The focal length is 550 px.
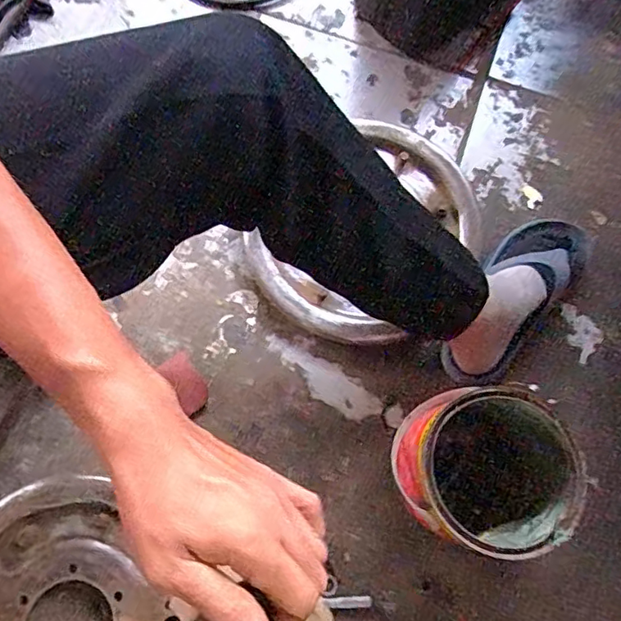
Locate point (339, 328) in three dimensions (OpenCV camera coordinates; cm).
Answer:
(3.5, 2.2, 66.3)

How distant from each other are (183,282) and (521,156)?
493 mm

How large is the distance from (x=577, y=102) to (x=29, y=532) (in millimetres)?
903

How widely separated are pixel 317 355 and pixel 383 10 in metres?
0.592

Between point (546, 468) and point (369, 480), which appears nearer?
point (546, 468)

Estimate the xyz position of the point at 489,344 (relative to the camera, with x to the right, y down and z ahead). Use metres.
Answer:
(0.204, 0.039, 0.624)

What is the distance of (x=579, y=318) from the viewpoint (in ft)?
2.290

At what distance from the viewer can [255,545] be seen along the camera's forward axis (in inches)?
10.07

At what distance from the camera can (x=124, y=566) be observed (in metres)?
0.585

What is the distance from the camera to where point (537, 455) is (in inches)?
22.96

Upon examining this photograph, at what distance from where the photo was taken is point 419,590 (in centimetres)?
60.5

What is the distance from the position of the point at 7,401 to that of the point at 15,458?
0.221 feet

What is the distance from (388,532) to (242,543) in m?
0.417

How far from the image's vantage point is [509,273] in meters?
0.634

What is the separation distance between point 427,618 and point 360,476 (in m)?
0.164

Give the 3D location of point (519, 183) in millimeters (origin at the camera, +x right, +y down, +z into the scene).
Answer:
(288, -175, 753)

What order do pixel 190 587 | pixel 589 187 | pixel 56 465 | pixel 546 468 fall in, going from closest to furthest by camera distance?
pixel 190 587
pixel 546 468
pixel 56 465
pixel 589 187

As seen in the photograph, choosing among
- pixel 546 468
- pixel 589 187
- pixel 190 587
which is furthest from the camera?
pixel 589 187

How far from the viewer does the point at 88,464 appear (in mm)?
642

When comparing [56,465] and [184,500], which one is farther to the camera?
[56,465]

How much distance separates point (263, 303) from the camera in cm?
69.5

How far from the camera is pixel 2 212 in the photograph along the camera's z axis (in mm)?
273

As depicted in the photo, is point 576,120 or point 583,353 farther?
point 576,120
